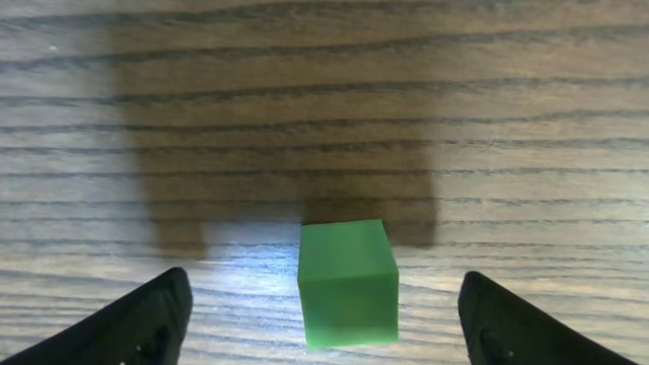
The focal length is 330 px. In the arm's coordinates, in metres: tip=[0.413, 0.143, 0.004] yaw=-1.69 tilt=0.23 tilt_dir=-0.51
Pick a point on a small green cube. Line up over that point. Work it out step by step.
Small green cube: at (348, 282)
Spot straight below the gripper: (326, 284)
Error right in the picture ≈ 0.005 m
Error up in the picture ≈ 0.007 m
Picture right, in the arm's axes = (cos(yaw), sin(yaw)) = (cos(-1.69), sin(-1.69)) = (-0.119, -0.993)
Picture up, in the arm's axes = (-sin(yaw), cos(yaw)) = (0.993, -0.119)
Move = error right × picture right + error up × picture up = 0.005 × (-0.119, -0.993) + 0.007 × (0.993, -0.119) = (0.006, -0.006) m
Goal = tip + move = (0.413, 0.143) + (0.006, -0.006) = (0.419, 0.137) m
Length of the move = √(0.006² + (-0.006)²) = 0.008 m
Lined up before the move (within 0.02 m)? 0.008 < 0.02, so yes
